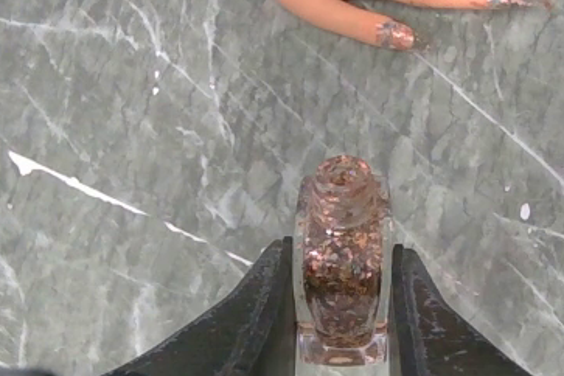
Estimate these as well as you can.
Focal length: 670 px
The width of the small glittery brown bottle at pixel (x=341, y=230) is 0.019 metres.
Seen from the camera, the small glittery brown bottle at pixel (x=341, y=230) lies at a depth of 0.135 metres.
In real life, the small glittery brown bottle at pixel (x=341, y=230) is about 0.045 metres long.
